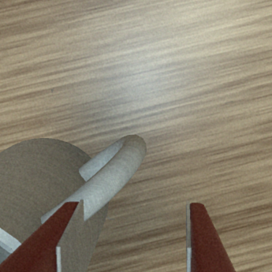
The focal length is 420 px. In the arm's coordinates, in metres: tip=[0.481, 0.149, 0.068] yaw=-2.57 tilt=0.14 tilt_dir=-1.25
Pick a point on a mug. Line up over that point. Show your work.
Mug: at (27, 197)
Where the gripper would land: (152, 124)
Gap right in the image ≈ -0.040 m
Gap up in the image ≈ -0.014 m
Image right, in the arm's axes = (cos(yaw), sin(yaw)) = (cos(-2.57), sin(-2.57)) = (-0.841, -0.541)
Image up, in the arm's axes = (-sin(yaw), cos(yaw)) = (0.541, -0.841)
Move = gap right × image right + gap up × image up = -0.040 × (-0.841, -0.541) + (-0.014) × (0.541, -0.841) = (0.026, 0.033) m
Target = tip + move = (0.481, 0.149) + (0.026, 0.033) = (0.507, 0.182) m
Length of the move = √(0.026² + 0.033²) = 0.042 m
Lined up before the move (within 0.02 m)? 0.042 ≥ 0.02, so no
